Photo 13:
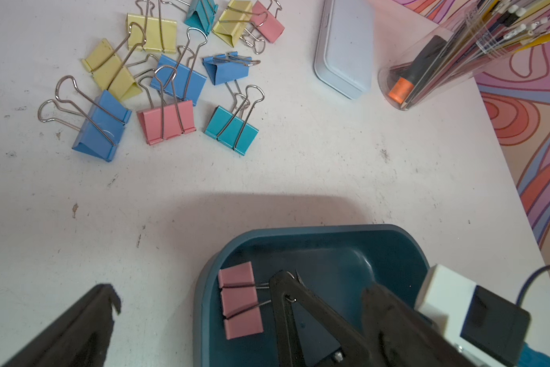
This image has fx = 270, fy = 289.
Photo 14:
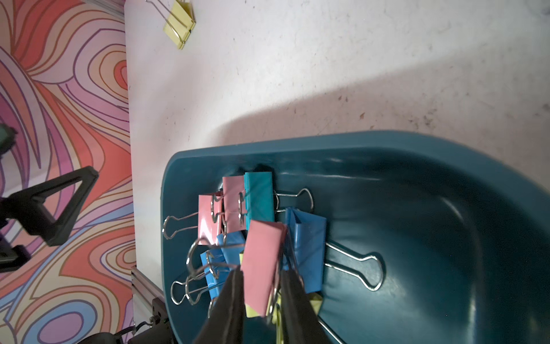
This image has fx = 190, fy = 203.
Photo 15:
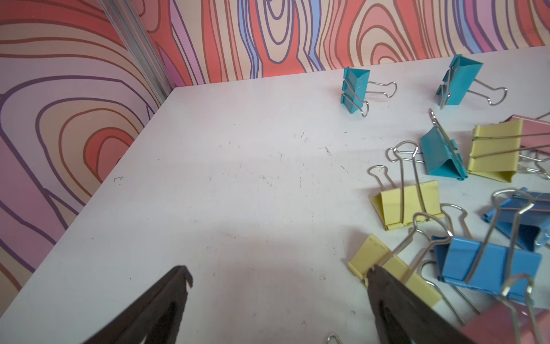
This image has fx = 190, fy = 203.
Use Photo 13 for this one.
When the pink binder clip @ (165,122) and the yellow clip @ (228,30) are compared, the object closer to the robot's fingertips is the pink binder clip.
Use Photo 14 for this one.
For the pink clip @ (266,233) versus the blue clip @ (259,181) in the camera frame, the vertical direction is down.
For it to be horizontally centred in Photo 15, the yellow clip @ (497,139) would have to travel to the left.
